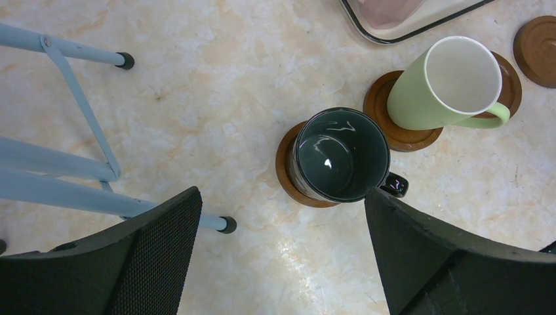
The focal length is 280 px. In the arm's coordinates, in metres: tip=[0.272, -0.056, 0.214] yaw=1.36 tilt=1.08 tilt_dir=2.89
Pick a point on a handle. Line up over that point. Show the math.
Handle: at (395, 186)
Where the gripper would land: (271, 207)
Error right in the picture ≈ 0.118 m
Error up in the picture ≈ 0.018 m
Picture right, in the arm's axes = (cos(yaw), sin(yaw)) = (cos(1.36), sin(1.36)) = (0.209, 0.978)
Picture up, in the arm's axes = (-sin(yaw), cos(yaw)) = (-0.978, 0.209)
Move = error right * picture right + error up * picture up = 0.118 * (0.209, 0.978) + 0.018 * (-0.978, 0.209) = (0.007, 0.119) m
New position = tip + move = (0.272, -0.056) + (0.007, 0.119) = (0.279, 0.063) m
Distance to move = sqrt(0.007^2 + 0.119^2) = 0.119 m
Lined up already (within 0.02 m)? 0.119 >= 0.02, so no
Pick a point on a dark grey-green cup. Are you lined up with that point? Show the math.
Dark grey-green cup: at (338, 157)
Where the gripper would land: (271, 207)
Error right in the picture ≈ 0.083 m
Error up in the picture ≈ 0.062 m
Picture right, in the arm's axes = (cos(yaw), sin(yaw)) = (cos(1.36), sin(1.36)) = (0.209, 0.978)
Picture up, in the arm's axes = (-sin(yaw), cos(yaw)) = (-0.978, 0.209)
Move = error right * picture right + error up * picture up = 0.083 * (0.209, 0.978) + 0.062 * (-0.978, 0.209) = (-0.043, 0.094) m
New position = tip + move = (0.272, -0.056) + (-0.043, 0.094) = (0.229, 0.038) m
Distance to move = sqrt((-0.043)^2 + 0.094^2) = 0.103 m
Lined up (within 0.02 m)? 0.103 >= 0.02, so no
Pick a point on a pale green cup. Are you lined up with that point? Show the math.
Pale green cup: at (446, 88)
Where the gripper would land: (271, 207)
Error right in the picture ≈ 0.202 m
Error up in the picture ≈ 0.135 m
Picture right, in the arm's axes = (cos(yaw), sin(yaw)) = (cos(1.36), sin(1.36)) = (0.209, 0.978)
Picture up, in the arm's axes = (-sin(yaw), cos(yaw)) = (-0.978, 0.209)
Move = error right * picture right + error up * picture up = 0.202 * (0.209, 0.978) + 0.135 * (-0.978, 0.209) = (-0.090, 0.226) m
New position = tip + move = (0.272, -0.056) + (-0.090, 0.226) = (0.182, 0.170) m
Distance to move = sqrt((-0.090)^2 + 0.226^2) = 0.243 m
Lined up (within 0.02 m)? 0.243 >= 0.02, so no
